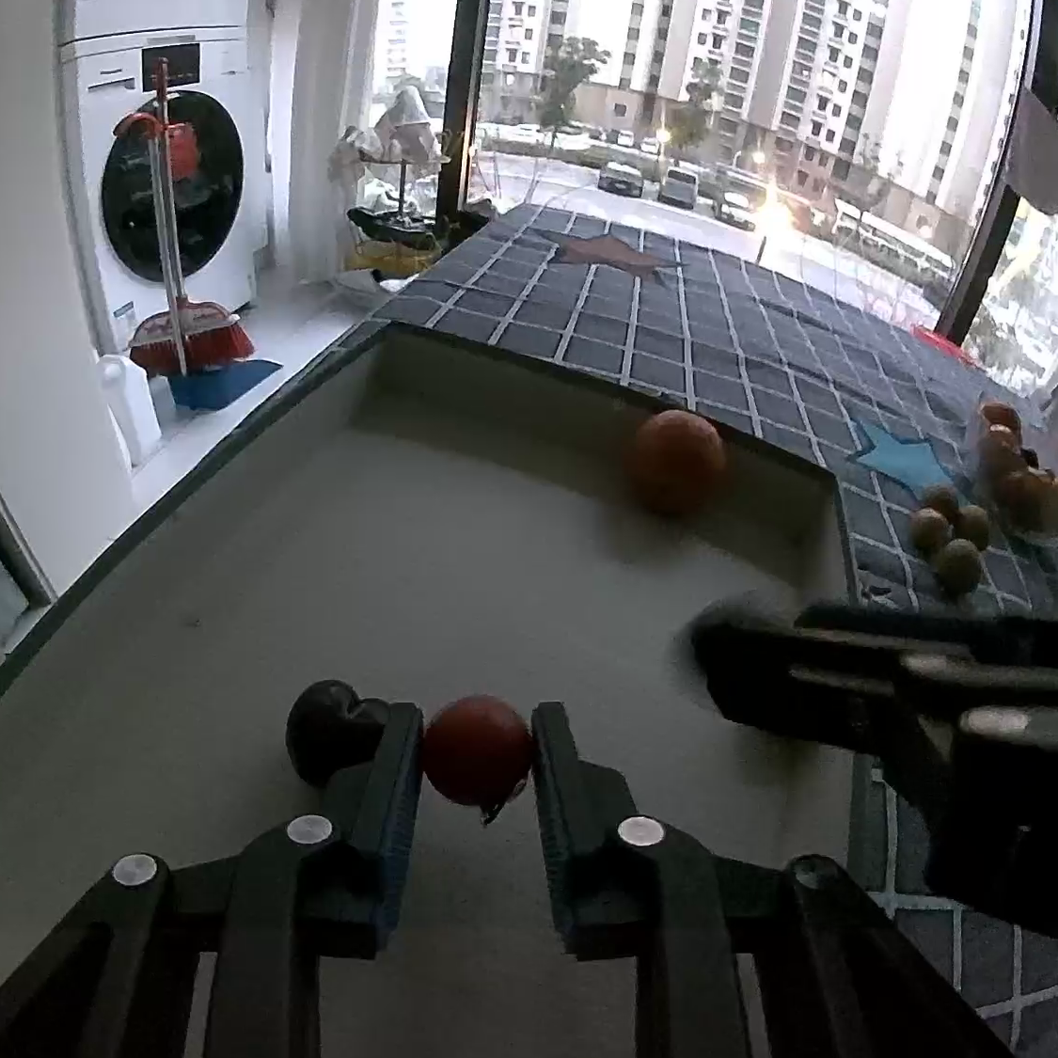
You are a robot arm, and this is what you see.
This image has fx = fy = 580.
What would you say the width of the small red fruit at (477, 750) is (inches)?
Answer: 0.9
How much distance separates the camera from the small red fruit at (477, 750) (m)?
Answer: 0.111
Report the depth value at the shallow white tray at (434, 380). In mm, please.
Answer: 245
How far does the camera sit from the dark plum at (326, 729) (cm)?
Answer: 12.6
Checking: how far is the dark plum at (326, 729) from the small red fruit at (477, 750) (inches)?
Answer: 1.5
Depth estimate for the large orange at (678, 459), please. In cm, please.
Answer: 20.4
